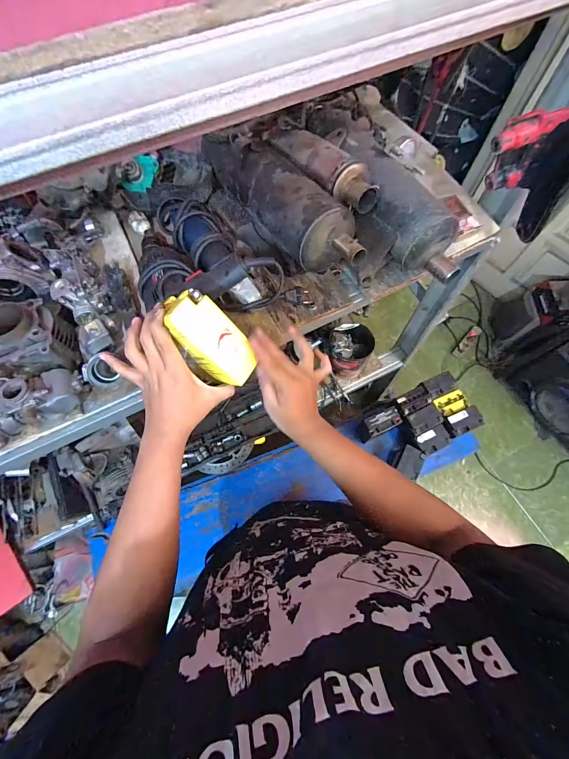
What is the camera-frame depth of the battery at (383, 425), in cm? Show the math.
Edge pixels: (358, 432), (399, 412)
Physical size parallel to the image plane ≈ 15.0 cm
Size in the image = sqrt((399 - 358)^2 + (432 - 412)^2) = 46 px
Focal length ≈ 320 px
Distance from the camera = focal length * physical size / size in the image = 320 * 15.0 / 46 = 104.3 cm
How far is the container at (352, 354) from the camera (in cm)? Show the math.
Edge pixels: (351, 323), (350, 378)
Physical size parallel to the image plane ≈ 19.0 cm
Size in the image = sqrt((351 - 350)^2 + (378 - 323)^2) = 55 px
Distance from the camera = focal length * physical size / size in the image = 320 * 19.0 / 55 = 110.5 cm
